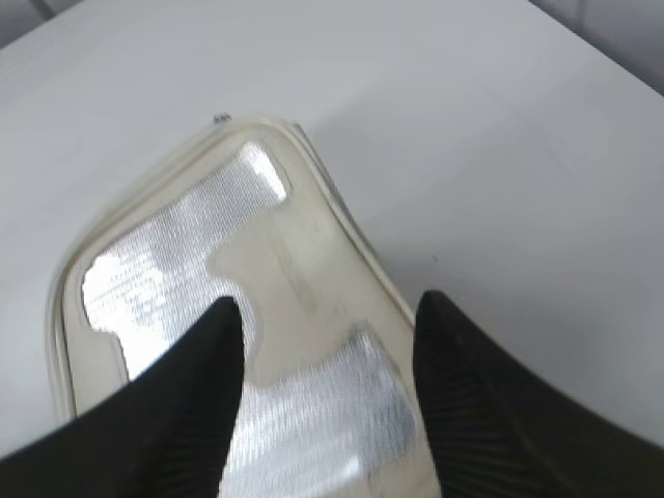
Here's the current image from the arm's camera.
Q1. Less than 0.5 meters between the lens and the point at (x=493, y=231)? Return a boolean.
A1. True

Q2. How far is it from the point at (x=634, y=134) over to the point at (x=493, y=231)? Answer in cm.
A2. About 11.4 centimeters, straight-line.

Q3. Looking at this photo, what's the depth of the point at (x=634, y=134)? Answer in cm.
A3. Estimated at 33.7 centimeters.

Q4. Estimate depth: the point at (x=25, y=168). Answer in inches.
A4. It's about 19.5 inches away.

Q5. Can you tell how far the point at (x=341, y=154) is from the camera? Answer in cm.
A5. It's about 39.7 centimeters away.

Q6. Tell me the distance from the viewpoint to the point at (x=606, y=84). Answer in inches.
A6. Roughly 14.2 inches from the viewpoint.

